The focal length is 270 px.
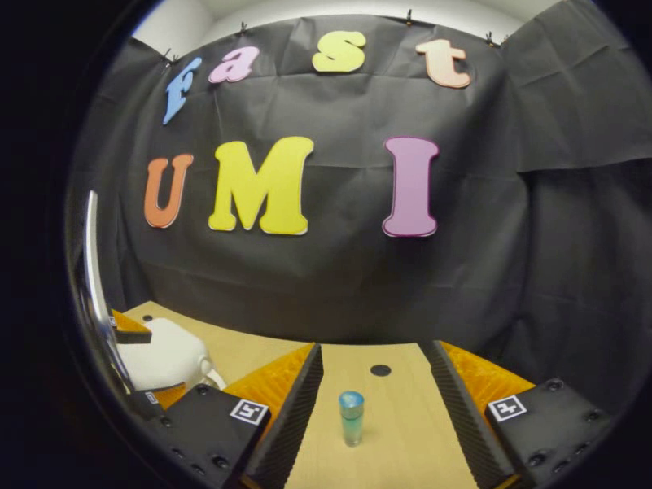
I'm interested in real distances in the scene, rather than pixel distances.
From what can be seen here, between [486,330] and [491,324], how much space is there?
0.032m

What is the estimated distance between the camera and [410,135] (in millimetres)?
719

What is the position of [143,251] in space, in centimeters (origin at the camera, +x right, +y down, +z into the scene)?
(-73.9, 2.6, 88.2)

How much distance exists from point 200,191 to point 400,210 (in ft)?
2.197

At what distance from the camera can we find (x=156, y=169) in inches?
32.67

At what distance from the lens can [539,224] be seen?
26.41 inches

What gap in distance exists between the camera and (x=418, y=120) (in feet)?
2.337

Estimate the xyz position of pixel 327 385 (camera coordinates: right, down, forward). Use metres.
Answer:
(-0.010, 0.388, 0.571)

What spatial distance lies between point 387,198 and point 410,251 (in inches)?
7.53

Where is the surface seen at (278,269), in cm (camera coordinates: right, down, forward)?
(-14.4, 8.4, 80.0)

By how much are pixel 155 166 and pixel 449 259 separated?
112.0 cm

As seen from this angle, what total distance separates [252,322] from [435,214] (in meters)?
0.716

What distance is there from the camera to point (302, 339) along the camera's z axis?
84.0 cm

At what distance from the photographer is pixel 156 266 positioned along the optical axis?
883 mm

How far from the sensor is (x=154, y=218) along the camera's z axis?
844mm

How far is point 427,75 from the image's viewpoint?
2.283 ft

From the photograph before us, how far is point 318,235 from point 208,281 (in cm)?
43.2

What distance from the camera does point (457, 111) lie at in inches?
26.93
